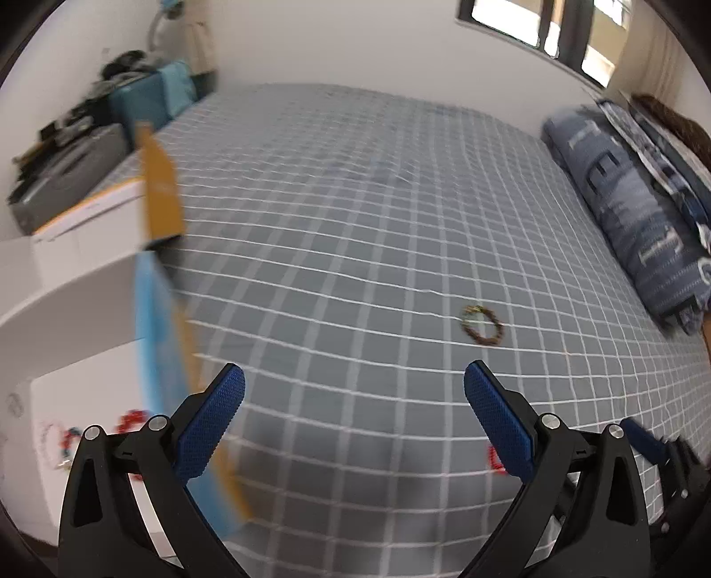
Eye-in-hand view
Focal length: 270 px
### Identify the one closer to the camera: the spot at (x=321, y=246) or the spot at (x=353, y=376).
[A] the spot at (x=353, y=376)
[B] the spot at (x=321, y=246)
[A]

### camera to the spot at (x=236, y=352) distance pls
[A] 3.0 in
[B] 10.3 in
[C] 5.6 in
[B]

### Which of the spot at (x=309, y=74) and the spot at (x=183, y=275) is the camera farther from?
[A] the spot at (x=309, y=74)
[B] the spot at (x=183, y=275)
[A]

